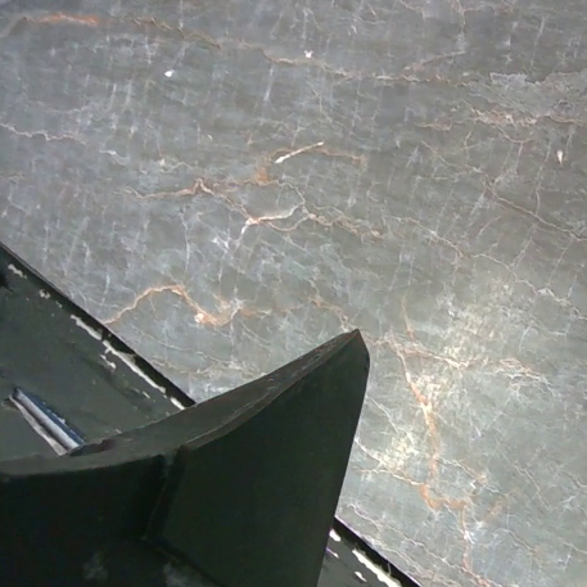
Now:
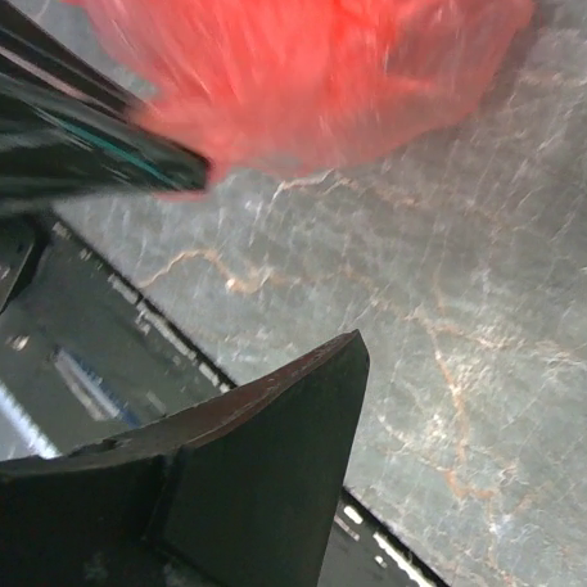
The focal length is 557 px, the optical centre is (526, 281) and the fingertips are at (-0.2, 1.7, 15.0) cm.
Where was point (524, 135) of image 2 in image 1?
[481, 170]
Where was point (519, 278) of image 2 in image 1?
[481, 301]
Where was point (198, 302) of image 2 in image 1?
[167, 336]
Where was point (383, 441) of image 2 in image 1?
[358, 460]
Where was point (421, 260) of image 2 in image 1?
[389, 288]
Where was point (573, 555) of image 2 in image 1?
[542, 554]
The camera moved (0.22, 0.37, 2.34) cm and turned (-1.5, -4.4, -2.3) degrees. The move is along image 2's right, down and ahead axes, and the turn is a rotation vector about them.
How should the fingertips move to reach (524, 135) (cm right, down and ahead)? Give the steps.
Match in image 1: (481, 170)
Lens distortion: small
With the camera's turn undone = (481, 170) rotated by (1.5, 4.4, 2.3) degrees = (529, 154)
Shift in y = 154 - 135 = 19 px
Pixels from centre = 154 - 281 = -127 px
Depth = (focal length * move down - pixels from centre * move ahead) / shift = (557 * 0.37 - (-127) * 2.34) / 19 = (206.09 - (-297.18)) / 19 = 503.27 / 19 = 26.5 cm
Right of the camera = (x - centre x) * depth / focal length = (524 - 526) * 26.5 / 557 = -0.1 cm
Down from the camera = (y - centre y) * depth / focal length = (135 - 281) * 26.5 / 557 = -6.9 cm
From the fingertips = (right, down, depth) - fingertips = (-0.1, -6.9, 26.5) - (-0.2, 1.7, 15.0) = (0.1, -8.6, 11.5) cm
Is that point where the fingertips would close? no
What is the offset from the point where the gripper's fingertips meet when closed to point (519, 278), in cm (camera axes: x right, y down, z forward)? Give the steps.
Match in image 1: (481, 301)
Lens distortion: small
With the camera's turn undone = (481, 301) rotated by (1.5, 4.4, 2.3) degrees = (523, 285)
Shift in y = 285 - 278 = 7 px, too small to triangulate
Estimated depth ~ 26.0 cm
Right of the camera = (x - centre x) * depth / focal length = (519 - 526) * 26.0 / 557 = -0.3 cm
Down from the camera = (y - centre y) * depth / focal length = (278 - 281) * 26.0 / 557 = -0.1 cm
From the fingertips = (right, down, depth) - fingertips = (-0.3, -0.1, 26.0) - (-0.2, 1.7, 15.0) = (-0.1, -1.8, 11.0) cm
Is that point where the fingertips would close? no
